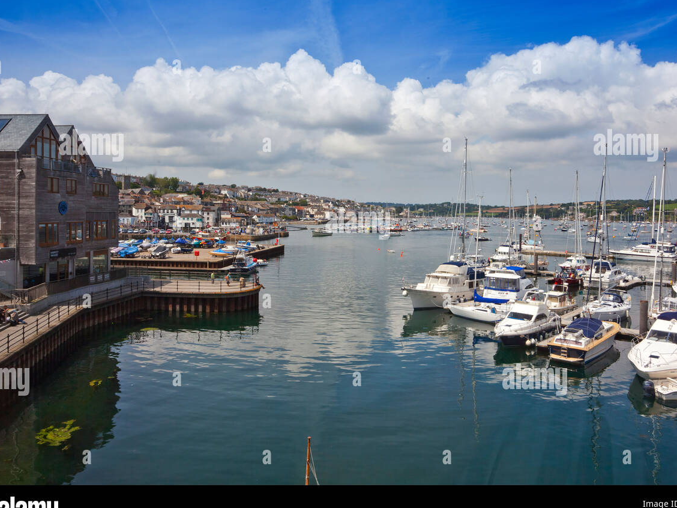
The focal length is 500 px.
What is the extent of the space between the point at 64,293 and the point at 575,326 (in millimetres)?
36467

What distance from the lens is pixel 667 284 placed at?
6200cm

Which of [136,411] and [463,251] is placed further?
[463,251]

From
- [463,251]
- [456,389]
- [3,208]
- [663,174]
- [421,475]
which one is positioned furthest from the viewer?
[463,251]

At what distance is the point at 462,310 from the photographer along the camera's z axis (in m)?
42.6

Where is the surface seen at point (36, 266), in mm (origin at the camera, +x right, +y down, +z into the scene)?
(-21655, 887, 36604)

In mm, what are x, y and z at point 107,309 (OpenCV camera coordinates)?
(-18386, 4427, 40401)

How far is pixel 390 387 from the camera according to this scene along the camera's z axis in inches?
1045

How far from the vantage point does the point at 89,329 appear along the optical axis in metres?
37.7

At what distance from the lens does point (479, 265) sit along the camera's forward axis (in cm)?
6155

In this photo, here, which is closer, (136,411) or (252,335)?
(136,411)

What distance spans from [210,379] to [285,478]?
12049mm

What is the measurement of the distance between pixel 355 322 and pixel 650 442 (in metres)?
25.5

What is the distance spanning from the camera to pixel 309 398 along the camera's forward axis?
81.4 feet

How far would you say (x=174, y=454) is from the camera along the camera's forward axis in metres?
18.9

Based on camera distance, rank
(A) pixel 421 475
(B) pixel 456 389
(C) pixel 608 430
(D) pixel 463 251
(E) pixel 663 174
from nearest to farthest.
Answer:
(A) pixel 421 475, (C) pixel 608 430, (B) pixel 456 389, (E) pixel 663 174, (D) pixel 463 251

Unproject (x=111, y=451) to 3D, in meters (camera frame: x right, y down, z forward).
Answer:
(-8.63, 7.51, 19.34)

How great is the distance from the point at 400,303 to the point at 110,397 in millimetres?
32232

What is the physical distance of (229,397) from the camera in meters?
25.0

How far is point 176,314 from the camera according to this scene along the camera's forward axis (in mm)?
45287

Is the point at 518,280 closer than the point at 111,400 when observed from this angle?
No
